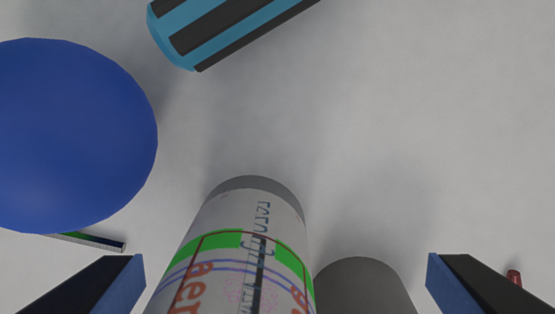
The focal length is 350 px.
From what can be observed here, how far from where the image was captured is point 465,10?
12.3 cm

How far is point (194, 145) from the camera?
0.457 ft

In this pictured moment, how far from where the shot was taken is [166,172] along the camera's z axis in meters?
0.14

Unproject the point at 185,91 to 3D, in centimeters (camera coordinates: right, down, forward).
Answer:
(-3.5, -2.5, 13.3)

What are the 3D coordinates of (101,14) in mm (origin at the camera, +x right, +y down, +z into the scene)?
(-64, -52, 126)

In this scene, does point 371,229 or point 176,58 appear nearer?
point 176,58

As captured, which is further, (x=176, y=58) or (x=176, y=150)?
(x=176, y=150)

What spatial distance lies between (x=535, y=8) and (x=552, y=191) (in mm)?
73

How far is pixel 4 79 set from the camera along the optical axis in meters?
0.08

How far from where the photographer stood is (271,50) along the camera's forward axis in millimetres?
128

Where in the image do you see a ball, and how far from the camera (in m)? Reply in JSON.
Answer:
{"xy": [69, 136], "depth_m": 0.085}

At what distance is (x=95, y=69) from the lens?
9.5 centimetres

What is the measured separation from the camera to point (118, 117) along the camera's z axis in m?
0.09

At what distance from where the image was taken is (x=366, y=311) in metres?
0.12

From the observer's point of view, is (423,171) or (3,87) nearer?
(3,87)

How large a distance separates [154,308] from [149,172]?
5.0 cm

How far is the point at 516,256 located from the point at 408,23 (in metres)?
0.11

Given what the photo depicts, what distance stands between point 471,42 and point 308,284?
103 mm
